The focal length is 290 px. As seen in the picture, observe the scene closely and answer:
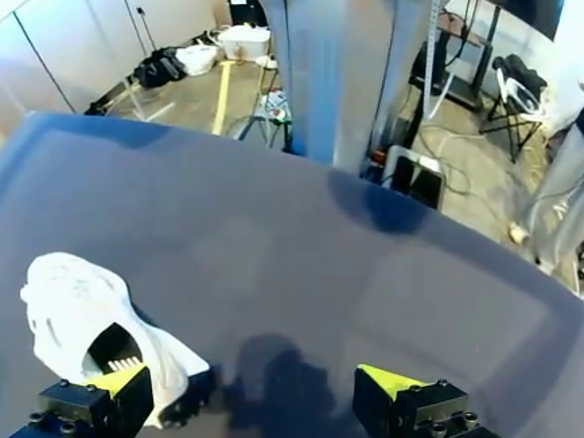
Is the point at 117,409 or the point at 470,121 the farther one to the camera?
the point at 470,121

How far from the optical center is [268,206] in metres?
0.367

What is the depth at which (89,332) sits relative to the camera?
18.8 centimetres

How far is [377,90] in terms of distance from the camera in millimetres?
607

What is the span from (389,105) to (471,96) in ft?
6.290

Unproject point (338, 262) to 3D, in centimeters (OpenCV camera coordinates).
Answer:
(5.5, 5.0, 32.6)

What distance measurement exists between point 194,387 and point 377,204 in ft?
1.035

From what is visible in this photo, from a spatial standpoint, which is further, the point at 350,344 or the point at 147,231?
the point at 147,231

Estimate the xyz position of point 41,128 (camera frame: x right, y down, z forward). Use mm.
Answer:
(-668, -292, 530)

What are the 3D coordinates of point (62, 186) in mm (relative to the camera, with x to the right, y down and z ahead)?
(-420, -81, 404)

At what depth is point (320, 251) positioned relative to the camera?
0.334m

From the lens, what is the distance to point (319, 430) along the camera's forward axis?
227mm

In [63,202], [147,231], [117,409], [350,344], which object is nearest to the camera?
[117,409]

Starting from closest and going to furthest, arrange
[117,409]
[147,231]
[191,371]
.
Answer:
[117,409], [191,371], [147,231]

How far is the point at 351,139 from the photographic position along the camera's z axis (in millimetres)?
732

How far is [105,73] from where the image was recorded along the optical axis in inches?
65.82

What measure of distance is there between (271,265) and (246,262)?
1.13 inches

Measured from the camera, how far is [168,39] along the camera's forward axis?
78.94 inches

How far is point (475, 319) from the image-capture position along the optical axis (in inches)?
11.36

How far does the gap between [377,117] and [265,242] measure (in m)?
0.522

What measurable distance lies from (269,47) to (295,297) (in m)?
2.231

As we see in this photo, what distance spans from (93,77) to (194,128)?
1.054 m

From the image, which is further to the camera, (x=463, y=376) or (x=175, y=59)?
(x=175, y=59)
